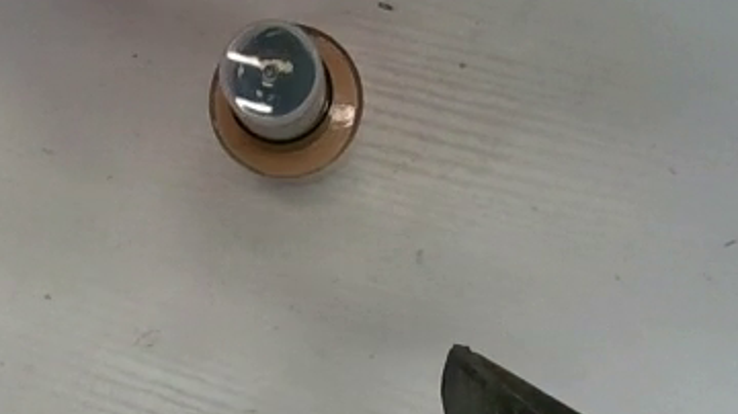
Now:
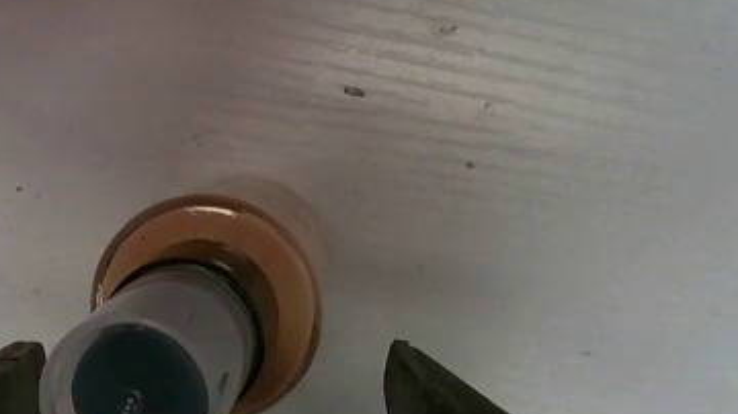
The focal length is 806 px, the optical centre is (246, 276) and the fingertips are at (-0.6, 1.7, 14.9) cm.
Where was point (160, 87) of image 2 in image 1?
out of view
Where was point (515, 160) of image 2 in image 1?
[494, 65]
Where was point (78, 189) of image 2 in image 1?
[180, 60]
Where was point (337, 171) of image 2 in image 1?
[368, 61]
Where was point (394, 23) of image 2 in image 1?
out of view
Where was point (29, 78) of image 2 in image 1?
out of view
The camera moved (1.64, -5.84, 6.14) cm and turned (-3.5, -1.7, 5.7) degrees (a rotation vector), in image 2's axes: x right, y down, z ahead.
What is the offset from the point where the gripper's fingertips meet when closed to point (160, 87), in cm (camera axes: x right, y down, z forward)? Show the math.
Match in image 1: out of view, so can't triangulate
Estimated depth ≈ 16.9 cm
Right of the camera = (x − centre x) × depth ÷ focal length = (160 − 246) × 16.9 ÷ 806 = -1.8 cm
Down from the camera = (y − centre y) × depth ÷ focal length = (87 − 276) × 16.9 ÷ 806 = -4.0 cm
Offset = (right, down, depth) − fingertips = (-1.8, -4.0, 16.9) − (-0.6, 1.7, 14.9) = (-1.2, -5.7, 2.0) cm
Between the fingers? no
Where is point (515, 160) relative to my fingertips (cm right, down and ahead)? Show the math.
Match in image 1: (494, 65)
Lens distortion: small
With the camera's turn undone = (494, 65) rotated by (3.5, 1.7, -5.7) degrees = (500, -16)
Parallax in y = -16 − 160 = -176 px
Pixels from centre = -16 − 276 = -292 px
Depth = (focal length × move down − pixels from centre × move ahead) ÷ parallax = (806 × (-5.84) − (-292) × 6.14) ÷ (-176) = (-4707.04 − (-1792.88)) ÷ (-176) = -2914.16 ÷ (-176) = 16.6 cm
Right of the camera = (x − centre x) × depth ÷ focal length = (515 − 246) × 16.6 ÷ 806 = 5.5 cm
Down from the camera = (y − centre y) × depth ÷ focal length = (160 − 276) × 16.6 ÷ 806 = -2.4 cm
Offset = (right, down, depth) − fingertips = (5.5, -2.4, 16.6) − (-0.6, 1.7, 14.9) = (6.1, -4.1, 1.7) cm
Between the fingers? no
